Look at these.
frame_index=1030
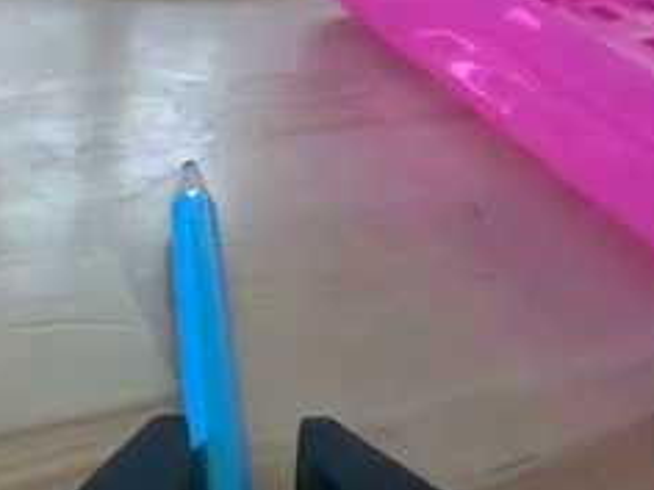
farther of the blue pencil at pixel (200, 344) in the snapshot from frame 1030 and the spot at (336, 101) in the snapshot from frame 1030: the spot at (336, 101) in the snapshot from frame 1030
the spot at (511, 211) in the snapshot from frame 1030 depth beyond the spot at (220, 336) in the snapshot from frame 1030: 4.0 cm
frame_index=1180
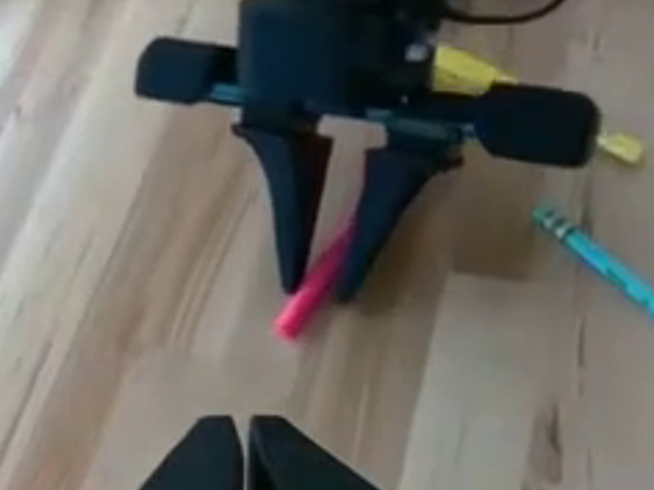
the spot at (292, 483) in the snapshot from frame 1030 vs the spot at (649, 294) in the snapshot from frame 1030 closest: the spot at (292, 483) in the snapshot from frame 1030
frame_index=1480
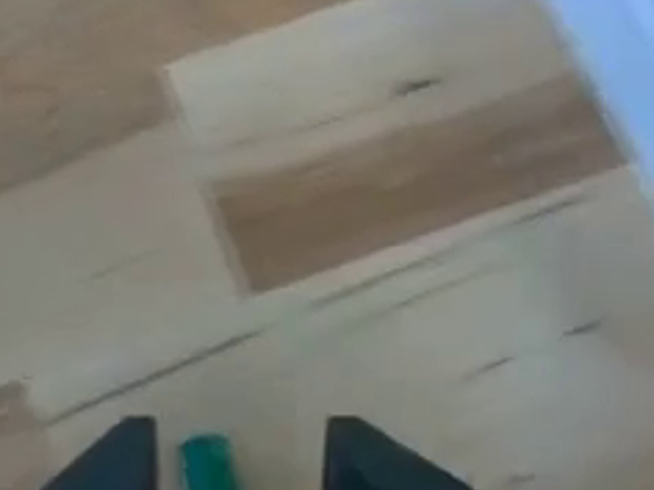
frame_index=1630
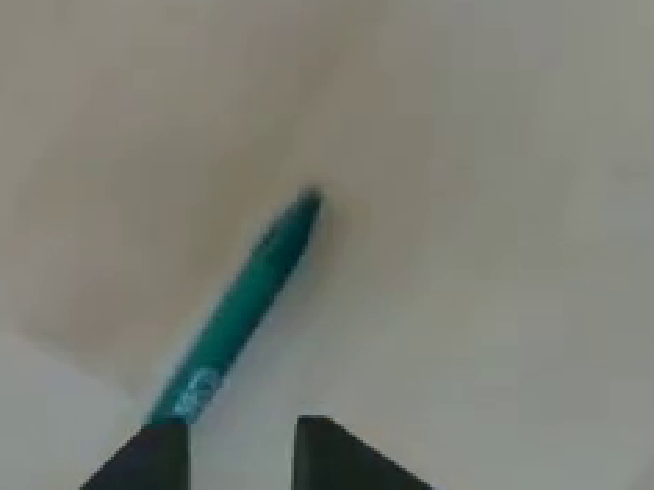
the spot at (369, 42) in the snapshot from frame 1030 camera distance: 16.7 cm
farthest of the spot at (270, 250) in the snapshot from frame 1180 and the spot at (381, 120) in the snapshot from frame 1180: the spot at (270, 250) in the snapshot from frame 1180
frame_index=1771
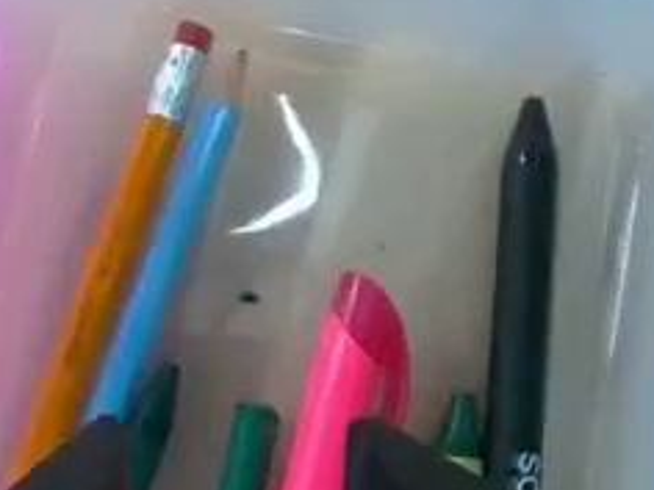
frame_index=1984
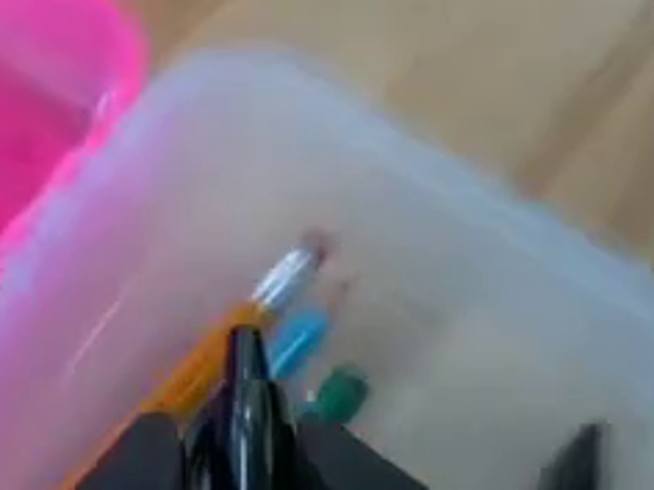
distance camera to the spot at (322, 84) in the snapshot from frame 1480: 17.0 cm
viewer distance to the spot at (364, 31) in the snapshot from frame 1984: 22.7 cm
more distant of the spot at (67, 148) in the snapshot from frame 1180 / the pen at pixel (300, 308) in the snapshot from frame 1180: the spot at (67, 148) in the snapshot from frame 1180
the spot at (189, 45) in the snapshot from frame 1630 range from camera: 16.6 cm
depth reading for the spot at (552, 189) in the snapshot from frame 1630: 17.5 cm
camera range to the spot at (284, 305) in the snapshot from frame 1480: 16.0 cm
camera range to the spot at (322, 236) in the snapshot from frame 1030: 12.2 cm
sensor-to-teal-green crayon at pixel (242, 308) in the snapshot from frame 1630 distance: 17.4 cm
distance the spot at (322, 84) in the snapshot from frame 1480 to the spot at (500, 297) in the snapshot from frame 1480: 5.0 cm
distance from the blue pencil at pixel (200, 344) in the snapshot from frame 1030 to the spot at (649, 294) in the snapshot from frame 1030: 6.6 cm
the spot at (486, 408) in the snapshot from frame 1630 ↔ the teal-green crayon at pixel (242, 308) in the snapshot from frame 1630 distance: 5.2 cm
